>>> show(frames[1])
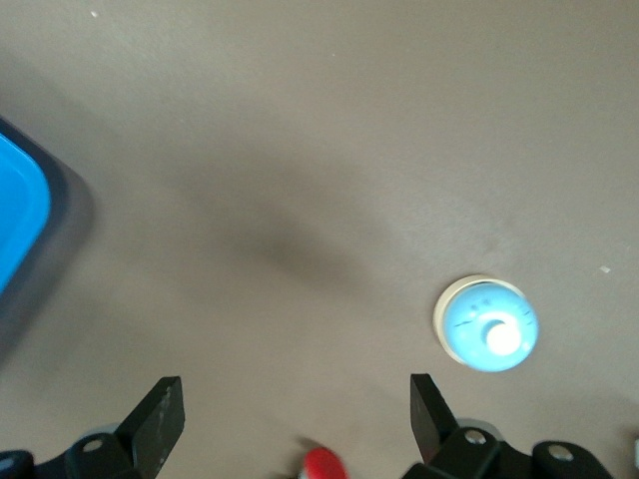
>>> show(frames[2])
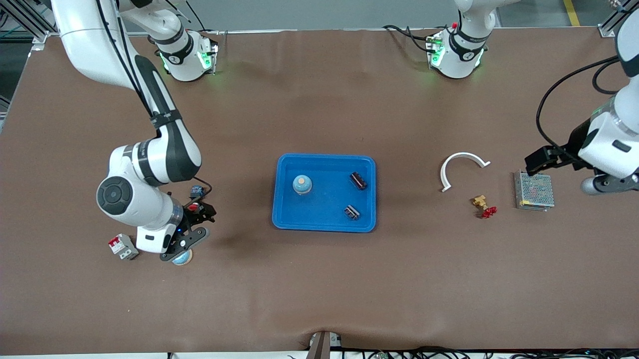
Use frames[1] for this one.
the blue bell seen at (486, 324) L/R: Right
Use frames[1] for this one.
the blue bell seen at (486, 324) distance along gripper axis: 0.076m
